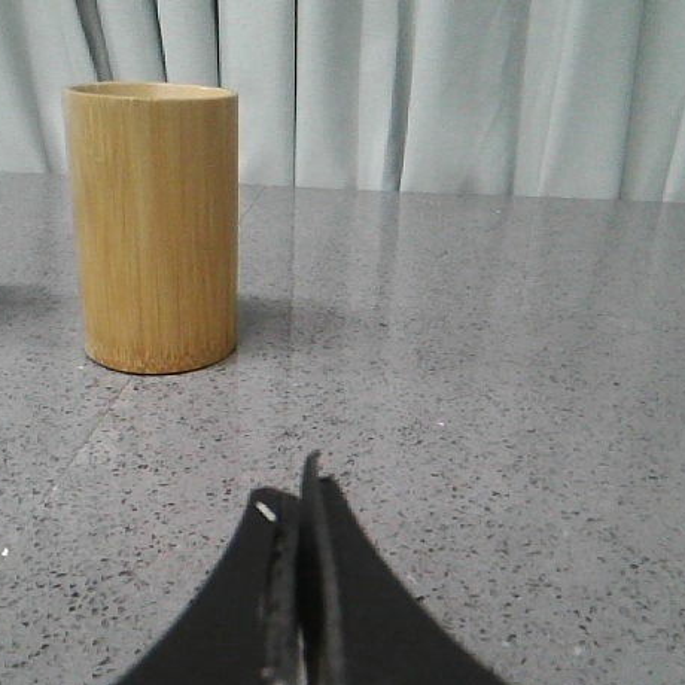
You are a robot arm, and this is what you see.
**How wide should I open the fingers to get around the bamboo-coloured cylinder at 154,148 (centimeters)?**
7.5 centimeters.

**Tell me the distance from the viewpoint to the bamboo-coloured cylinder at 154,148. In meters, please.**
0.316 meters.

